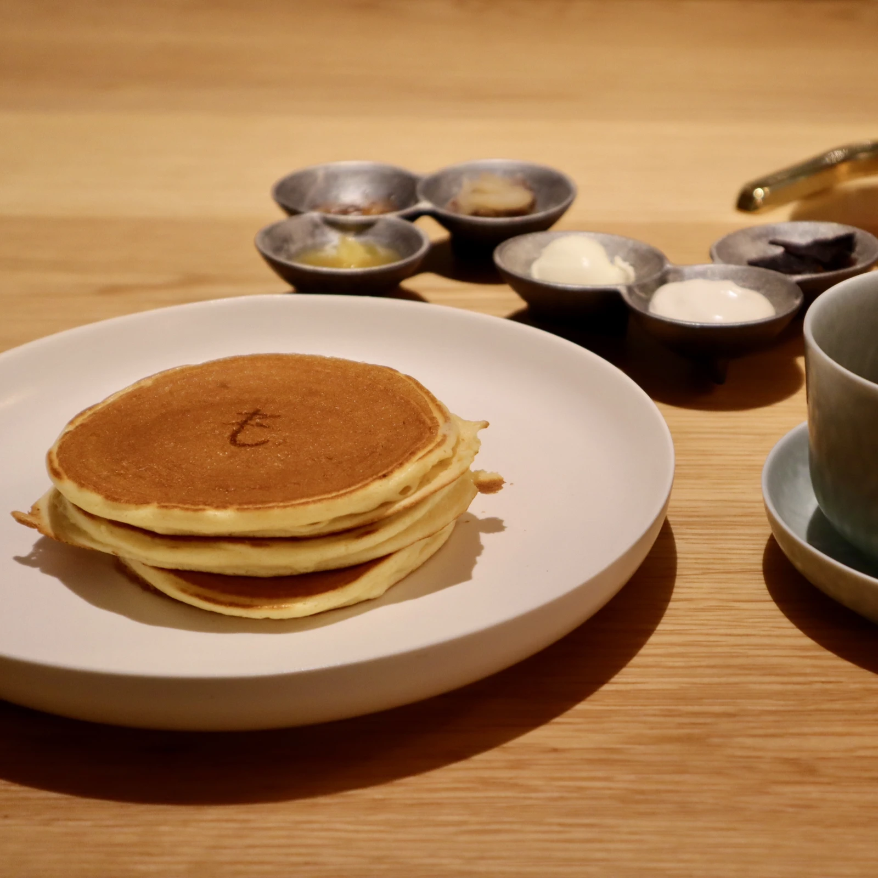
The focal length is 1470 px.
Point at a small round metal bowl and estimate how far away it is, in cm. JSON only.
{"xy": [718, 333], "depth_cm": 61.5}
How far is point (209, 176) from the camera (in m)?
0.897
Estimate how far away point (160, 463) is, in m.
0.499
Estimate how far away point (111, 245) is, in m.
0.781
